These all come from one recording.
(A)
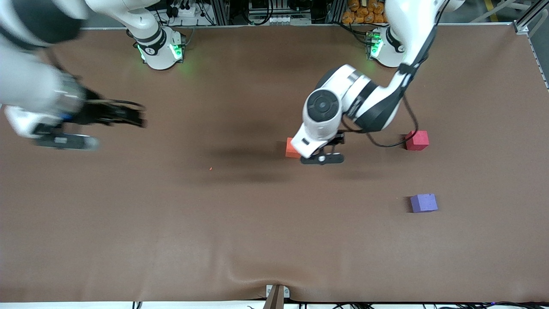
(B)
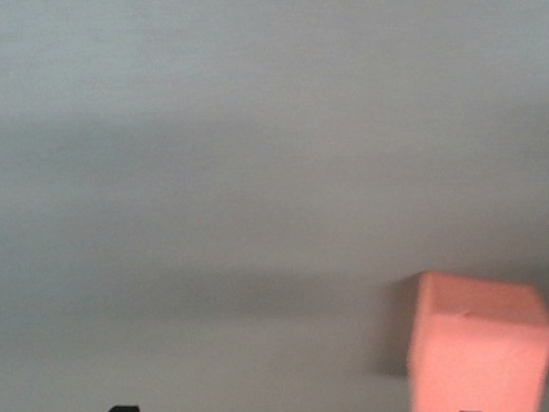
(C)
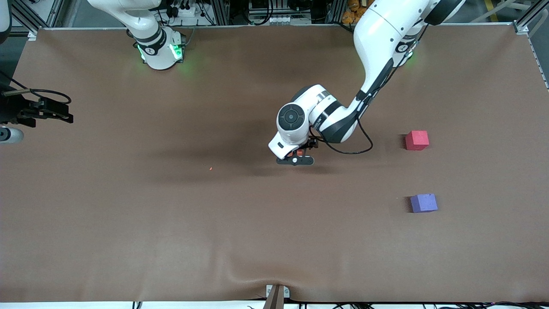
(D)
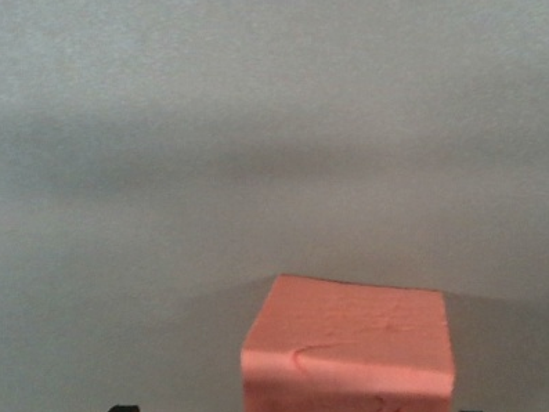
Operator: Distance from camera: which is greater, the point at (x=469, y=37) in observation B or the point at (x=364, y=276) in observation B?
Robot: point at (x=364, y=276) in observation B
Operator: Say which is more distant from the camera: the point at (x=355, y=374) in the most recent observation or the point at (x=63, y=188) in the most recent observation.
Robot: point at (x=63, y=188) in the most recent observation
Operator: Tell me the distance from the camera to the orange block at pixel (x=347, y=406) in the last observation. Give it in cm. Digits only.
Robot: 14.7
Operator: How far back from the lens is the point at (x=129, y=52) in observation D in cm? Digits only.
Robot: 19.4
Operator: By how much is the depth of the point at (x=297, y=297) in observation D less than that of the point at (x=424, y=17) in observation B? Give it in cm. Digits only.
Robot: 8.8
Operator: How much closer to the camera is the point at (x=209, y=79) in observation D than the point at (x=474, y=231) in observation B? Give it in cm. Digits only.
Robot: 10.4
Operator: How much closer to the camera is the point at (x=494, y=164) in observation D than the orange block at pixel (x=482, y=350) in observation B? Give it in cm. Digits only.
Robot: 7.5
